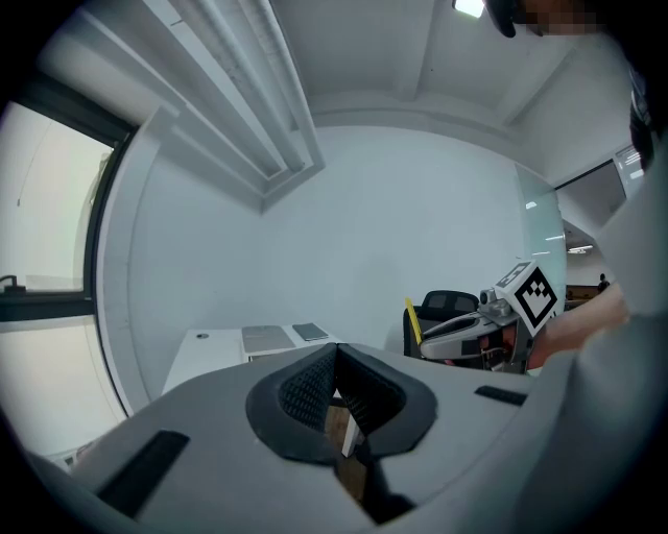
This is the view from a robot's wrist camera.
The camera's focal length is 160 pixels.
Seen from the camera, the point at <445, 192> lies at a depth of 104.1 cm.
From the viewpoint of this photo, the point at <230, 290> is 97.0 cm away.
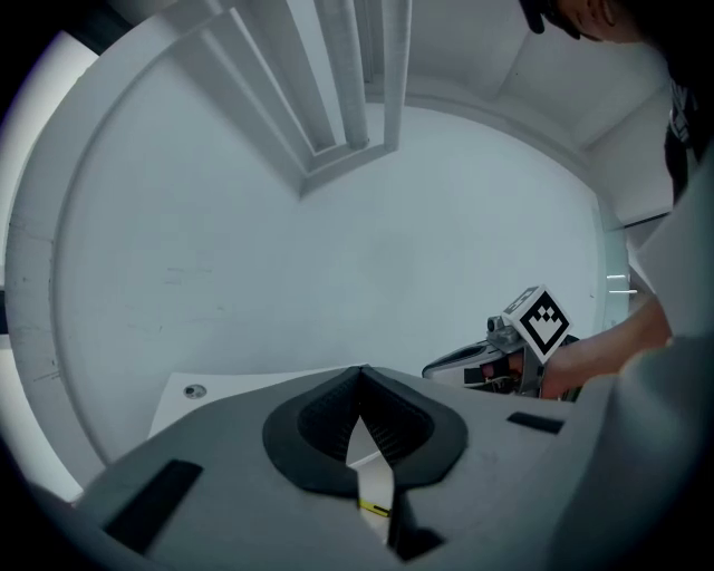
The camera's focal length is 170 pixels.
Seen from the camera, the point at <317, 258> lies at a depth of 88.7 cm.
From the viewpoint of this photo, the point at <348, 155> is 89.8 cm away.
